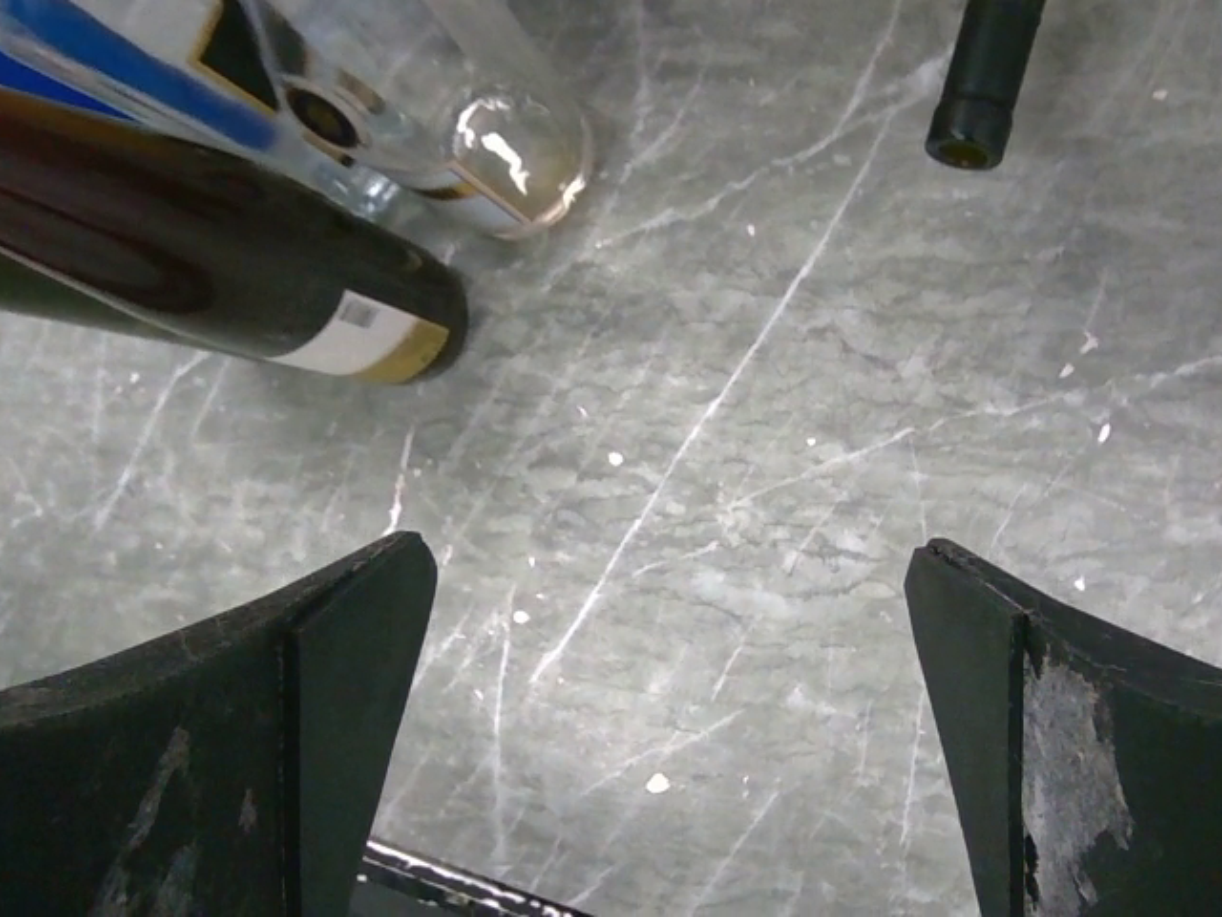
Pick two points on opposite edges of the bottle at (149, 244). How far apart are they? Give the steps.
True size: about 6.2 cm
Edges: (123, 310), (190, 143)
Size in pixels = sqrt((190 - 123)^2 + (310 - 143)^2) = 180 px
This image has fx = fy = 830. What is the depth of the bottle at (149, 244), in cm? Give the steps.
Distance from the camera = focal length * true size / size in pixels = 830 * 6.2 / 180 = 28.6 cm
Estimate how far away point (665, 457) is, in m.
0.410
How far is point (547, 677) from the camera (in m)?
0.417
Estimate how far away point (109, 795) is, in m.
0.070
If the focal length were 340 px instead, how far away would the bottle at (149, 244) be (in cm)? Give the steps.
Distance from the camera = focal length * true size / size in pixels = 340 * 6.2 / 180 = 11.7 cm
